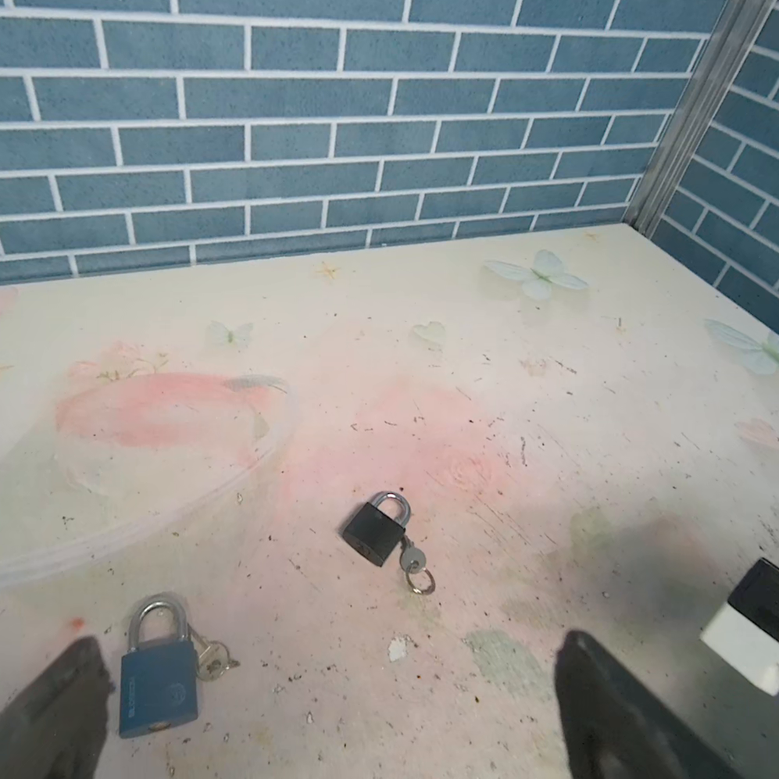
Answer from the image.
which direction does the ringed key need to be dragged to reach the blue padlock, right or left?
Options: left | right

left

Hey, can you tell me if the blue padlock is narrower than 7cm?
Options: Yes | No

Yes

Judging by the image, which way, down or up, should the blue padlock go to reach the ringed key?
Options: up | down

up

